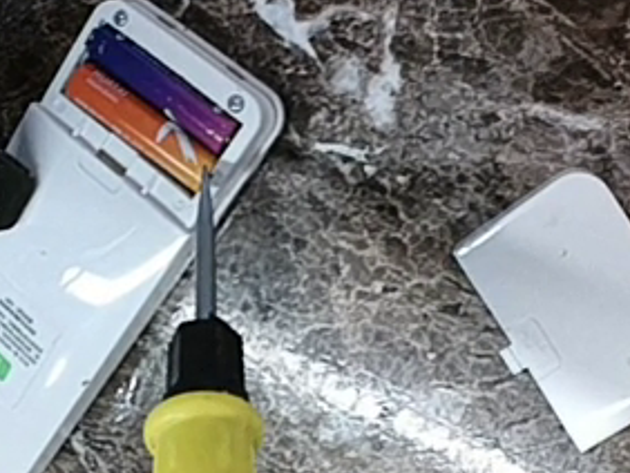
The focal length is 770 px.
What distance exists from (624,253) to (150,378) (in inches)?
4.85

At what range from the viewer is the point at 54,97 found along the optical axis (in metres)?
0.178

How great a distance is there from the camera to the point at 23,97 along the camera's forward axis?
0.648 feet

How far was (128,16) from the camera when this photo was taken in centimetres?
17.0

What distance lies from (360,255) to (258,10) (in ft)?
0.206

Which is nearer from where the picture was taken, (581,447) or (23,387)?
(581,447)

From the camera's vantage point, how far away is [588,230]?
154 millimetres

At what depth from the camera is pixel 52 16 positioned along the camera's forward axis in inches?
7.54

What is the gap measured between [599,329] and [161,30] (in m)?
0.117

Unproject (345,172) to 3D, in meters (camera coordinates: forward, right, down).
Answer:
(0.177, 0.007, -0.015)

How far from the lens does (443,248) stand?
173mm

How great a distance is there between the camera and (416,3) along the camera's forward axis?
0.549 feet

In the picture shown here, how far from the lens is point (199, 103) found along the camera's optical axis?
16.9cm

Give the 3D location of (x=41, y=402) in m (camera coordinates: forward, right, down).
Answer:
(0.189, -0.072, 0.044)

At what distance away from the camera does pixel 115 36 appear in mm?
171

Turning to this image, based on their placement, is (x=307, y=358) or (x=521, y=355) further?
(x=307, y=358)

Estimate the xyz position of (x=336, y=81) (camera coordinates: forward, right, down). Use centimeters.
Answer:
(17.4, 0.5, -3.6)

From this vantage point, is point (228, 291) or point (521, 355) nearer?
point (521, 355)

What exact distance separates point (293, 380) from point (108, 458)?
0.063 m

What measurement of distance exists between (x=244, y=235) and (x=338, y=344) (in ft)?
0.115

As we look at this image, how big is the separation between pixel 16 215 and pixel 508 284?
119 millimetres
